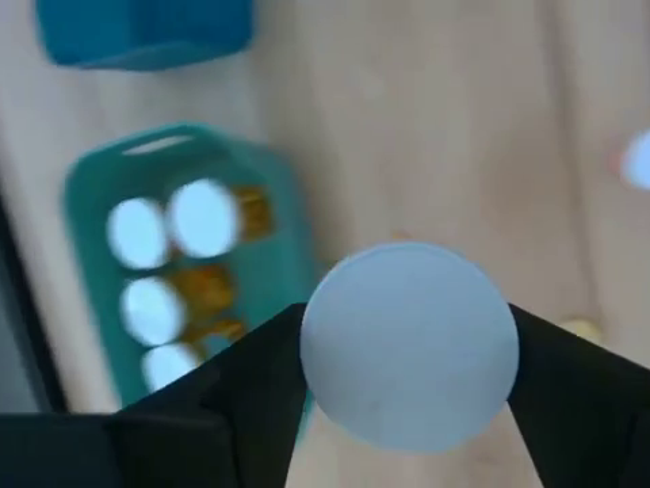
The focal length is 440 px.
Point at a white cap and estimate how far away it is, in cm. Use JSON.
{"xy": [409, 346], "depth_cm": 8.8}
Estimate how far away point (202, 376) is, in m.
0.069
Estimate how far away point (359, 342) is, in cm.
8.9
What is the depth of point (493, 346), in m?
0.087
